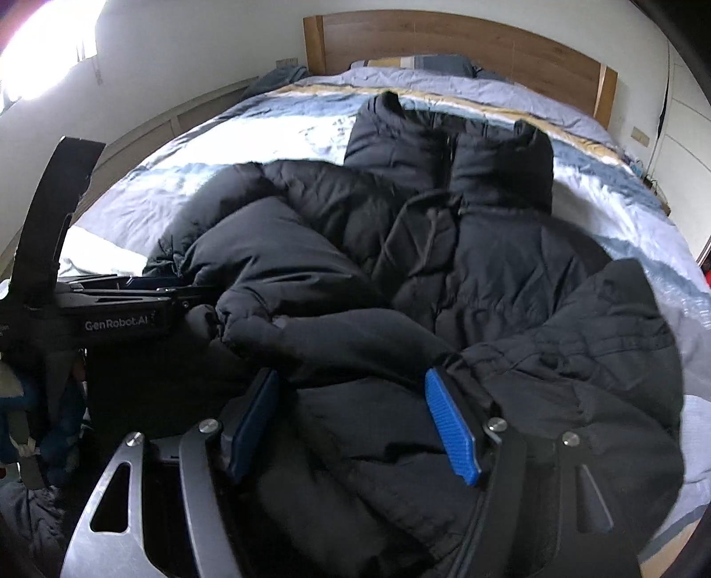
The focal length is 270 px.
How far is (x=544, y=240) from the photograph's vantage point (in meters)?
0.192

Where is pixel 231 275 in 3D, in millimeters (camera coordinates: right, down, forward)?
(-77, -15, 162)

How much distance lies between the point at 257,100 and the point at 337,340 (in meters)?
1.194

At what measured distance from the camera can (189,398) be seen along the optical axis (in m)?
0.115

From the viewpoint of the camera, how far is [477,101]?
0.836m

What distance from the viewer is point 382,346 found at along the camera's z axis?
11.5 centimetres

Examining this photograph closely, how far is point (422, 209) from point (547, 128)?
1008 mm

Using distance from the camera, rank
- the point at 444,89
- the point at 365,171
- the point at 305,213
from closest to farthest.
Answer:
the point at 305,213, the point at 365,171, the point at 444,89

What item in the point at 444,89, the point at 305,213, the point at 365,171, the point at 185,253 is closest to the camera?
the point at 185,253

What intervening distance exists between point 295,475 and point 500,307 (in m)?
0.175

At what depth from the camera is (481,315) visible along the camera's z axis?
0.184 meters

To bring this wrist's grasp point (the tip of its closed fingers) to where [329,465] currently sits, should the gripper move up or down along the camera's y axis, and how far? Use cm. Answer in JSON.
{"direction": "down", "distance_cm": 2.5}

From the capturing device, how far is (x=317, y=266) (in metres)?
0.145

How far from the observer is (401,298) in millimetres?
200

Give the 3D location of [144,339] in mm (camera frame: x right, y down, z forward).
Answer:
(-108, 20, 111)

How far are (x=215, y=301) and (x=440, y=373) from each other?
147 millimetres

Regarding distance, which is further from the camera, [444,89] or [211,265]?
[444,89]

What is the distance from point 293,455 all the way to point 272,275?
0.095 m

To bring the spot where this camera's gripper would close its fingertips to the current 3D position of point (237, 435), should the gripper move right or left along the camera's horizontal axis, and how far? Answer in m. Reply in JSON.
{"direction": "left", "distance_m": 0.035}

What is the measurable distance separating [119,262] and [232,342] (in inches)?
13.07

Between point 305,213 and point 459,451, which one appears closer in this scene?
point 459,451

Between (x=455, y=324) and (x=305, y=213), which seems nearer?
(x=455, y=324)

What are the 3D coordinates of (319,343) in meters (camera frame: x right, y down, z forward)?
(-0.014, 0.019, 0.114)

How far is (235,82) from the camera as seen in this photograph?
124.1cm

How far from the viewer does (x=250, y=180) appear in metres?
0.202

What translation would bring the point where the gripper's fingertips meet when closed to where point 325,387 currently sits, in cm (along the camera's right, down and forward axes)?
(-1.2, 0.1, -1.7)

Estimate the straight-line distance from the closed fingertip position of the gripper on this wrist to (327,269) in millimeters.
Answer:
57
